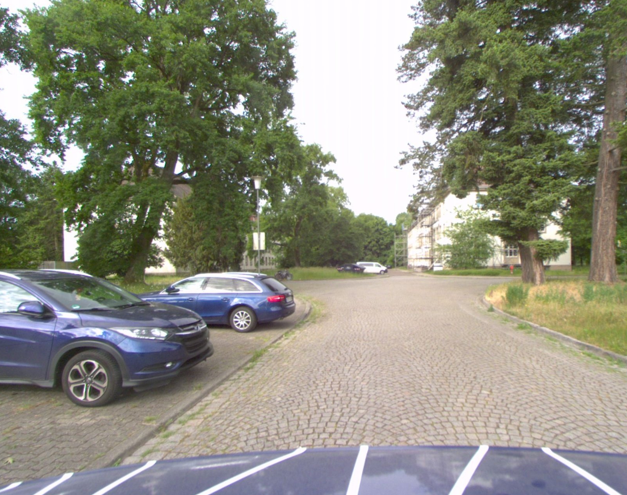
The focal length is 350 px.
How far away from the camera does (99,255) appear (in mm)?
28034

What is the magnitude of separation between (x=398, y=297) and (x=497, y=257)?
123 feet

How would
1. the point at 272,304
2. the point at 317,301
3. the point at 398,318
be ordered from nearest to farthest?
the point at 272,304 < the point at 398,318 < the point at 317,301

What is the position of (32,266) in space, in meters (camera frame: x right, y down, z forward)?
(-18.36, 1.42, 26.88)

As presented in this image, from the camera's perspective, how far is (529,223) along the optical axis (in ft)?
45.3

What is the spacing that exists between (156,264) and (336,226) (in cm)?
3523

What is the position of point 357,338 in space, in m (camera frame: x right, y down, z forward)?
(1.10, 2.15, 8.17)

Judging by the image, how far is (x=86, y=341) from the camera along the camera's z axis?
174 inches

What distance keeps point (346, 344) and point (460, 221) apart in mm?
45716

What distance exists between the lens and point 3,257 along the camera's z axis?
2670 cm

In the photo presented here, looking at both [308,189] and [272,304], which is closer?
[272,304]

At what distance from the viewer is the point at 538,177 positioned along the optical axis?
569 inches

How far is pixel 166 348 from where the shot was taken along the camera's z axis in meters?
4.65

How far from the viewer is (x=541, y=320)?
846cm

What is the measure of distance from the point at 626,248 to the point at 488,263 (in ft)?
120

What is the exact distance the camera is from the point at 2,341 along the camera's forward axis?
448 centimetres

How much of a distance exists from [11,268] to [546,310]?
3109 centimetres

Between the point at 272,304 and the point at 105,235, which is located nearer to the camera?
the point at 272,304

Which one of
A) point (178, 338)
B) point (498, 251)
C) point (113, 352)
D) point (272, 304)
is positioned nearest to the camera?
point (113, 352)

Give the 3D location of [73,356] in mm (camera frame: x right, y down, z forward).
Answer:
(-2582, 1223, 4298)

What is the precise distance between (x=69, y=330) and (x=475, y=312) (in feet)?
36.1

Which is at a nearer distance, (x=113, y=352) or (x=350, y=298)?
(x=113, y=352)

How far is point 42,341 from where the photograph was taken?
4453 millimetres
